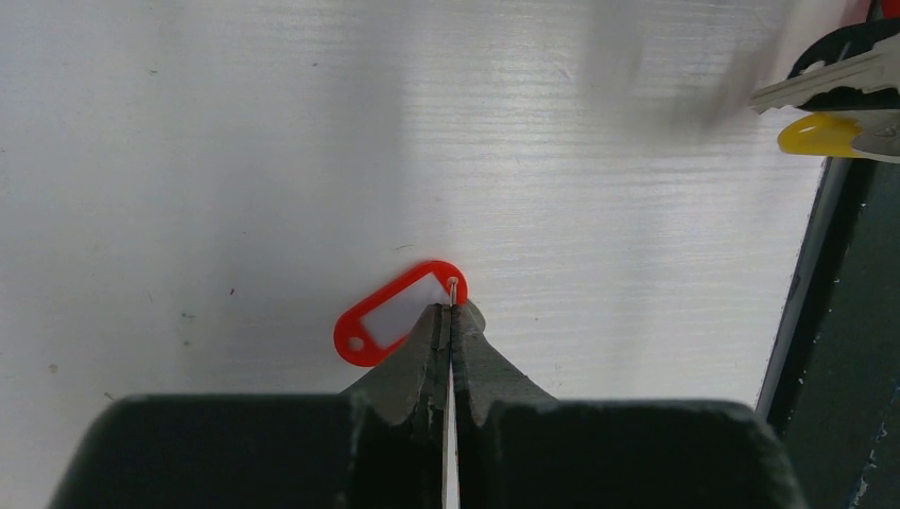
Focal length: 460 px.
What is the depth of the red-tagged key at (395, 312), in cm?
15.3
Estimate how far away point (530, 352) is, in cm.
17.5
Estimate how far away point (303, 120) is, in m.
0.131
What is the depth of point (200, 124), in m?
0.125
